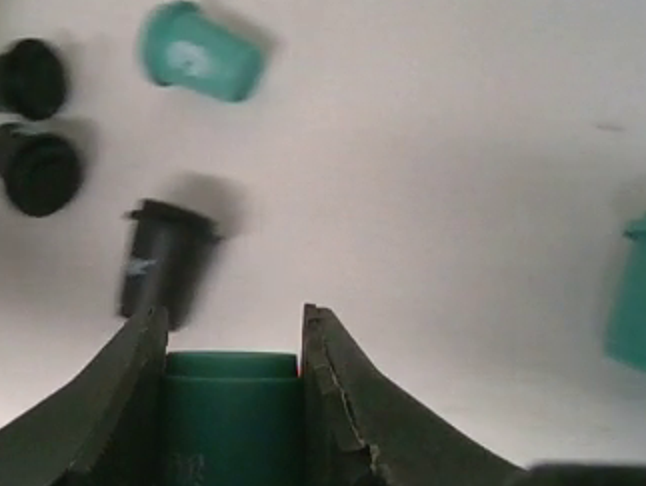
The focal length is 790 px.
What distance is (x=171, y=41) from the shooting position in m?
0.302

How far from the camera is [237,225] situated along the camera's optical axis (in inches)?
11.76

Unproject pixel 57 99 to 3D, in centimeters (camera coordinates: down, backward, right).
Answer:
(-6.5, -34.1, -11.9)

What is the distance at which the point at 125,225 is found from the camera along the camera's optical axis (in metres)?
0.315

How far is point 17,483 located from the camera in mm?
67

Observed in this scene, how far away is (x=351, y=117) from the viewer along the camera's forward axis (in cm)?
30.0

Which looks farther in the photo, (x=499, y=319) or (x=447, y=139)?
(x=447, y=139)

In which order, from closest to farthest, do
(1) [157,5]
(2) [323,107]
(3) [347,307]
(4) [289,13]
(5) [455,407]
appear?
(5) [455,407], (3) [347,307], (2) [323,107], (4) [289,13], (1) [157,5]

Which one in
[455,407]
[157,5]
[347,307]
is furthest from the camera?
[157,5]

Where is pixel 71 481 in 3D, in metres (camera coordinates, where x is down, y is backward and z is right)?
(0.022, -0.070, -0.023)

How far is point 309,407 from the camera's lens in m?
0.109

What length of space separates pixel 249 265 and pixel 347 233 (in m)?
0.038

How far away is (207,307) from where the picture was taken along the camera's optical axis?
11.43 inches

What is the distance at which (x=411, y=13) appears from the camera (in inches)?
12.12

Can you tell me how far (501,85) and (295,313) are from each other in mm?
109

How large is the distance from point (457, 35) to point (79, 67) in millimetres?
172

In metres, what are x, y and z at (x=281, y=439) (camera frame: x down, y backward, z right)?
(0.030, -0.119, -0.007)

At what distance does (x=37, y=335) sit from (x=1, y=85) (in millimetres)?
110

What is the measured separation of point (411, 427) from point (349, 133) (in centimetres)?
21.6

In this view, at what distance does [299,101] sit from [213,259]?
0.233 feet

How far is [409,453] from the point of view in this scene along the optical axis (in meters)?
0.082

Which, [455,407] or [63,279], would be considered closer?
[455,407]
